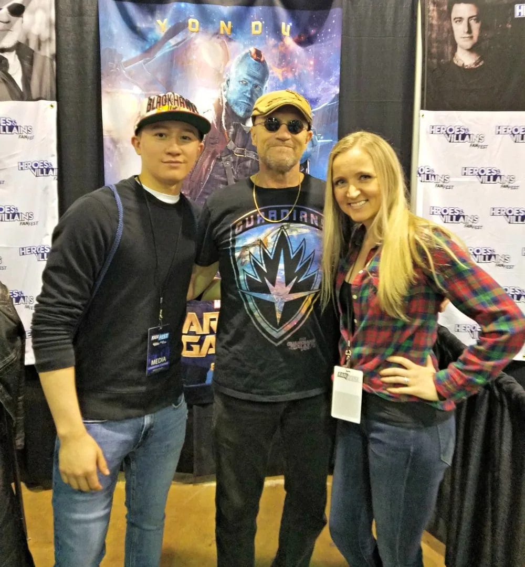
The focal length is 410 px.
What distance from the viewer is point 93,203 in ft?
3.68

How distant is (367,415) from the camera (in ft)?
4.17

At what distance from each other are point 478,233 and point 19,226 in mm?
2578

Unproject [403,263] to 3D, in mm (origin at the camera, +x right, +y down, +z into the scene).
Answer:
(392, -55, 1136)

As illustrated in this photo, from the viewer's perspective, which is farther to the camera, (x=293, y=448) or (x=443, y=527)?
(x=443, y=527)

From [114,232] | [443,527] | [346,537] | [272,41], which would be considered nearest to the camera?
[114,232]

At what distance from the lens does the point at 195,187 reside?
7.68 ft

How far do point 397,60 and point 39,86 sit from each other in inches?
78.1

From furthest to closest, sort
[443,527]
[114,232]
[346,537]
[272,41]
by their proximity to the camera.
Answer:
1. [272,41]
2. [443,527]
3. [346,537]
4. [114,232]

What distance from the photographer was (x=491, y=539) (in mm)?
1396

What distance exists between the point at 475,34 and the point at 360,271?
1.91 m

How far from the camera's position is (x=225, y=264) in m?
1.45

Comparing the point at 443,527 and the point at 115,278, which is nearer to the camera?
the point at 115,278

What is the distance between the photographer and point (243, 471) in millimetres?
1430

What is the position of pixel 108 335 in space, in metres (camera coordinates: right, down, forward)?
(-0.44, 0.15, 1.16)

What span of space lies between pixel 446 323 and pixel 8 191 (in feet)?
8.48

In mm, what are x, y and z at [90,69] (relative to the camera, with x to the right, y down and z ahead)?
(-930, -1158, 2217)

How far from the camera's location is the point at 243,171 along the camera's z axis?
2.36 meters

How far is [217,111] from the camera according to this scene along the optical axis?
2281 mm

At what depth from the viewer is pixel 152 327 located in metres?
1.21

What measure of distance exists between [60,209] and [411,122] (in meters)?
2.09

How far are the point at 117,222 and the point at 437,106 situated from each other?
79.5 inches

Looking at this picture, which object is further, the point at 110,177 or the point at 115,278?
the point at 110,177
